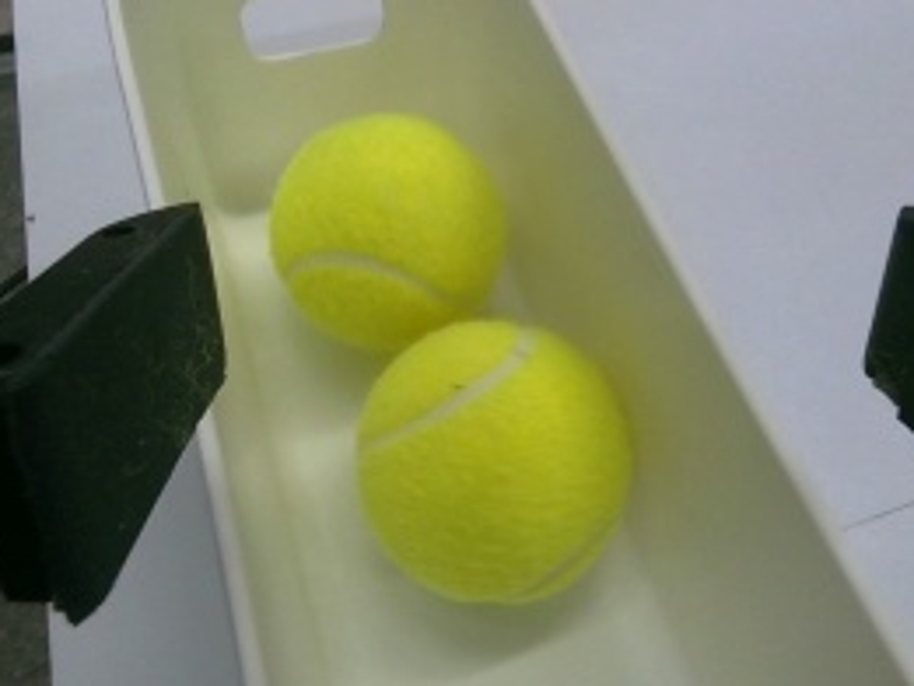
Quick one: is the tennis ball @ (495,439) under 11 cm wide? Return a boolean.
True
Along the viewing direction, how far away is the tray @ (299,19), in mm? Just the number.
301
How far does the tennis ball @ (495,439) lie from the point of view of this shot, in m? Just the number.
0.162
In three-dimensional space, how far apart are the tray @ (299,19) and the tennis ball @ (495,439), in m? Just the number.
0.214
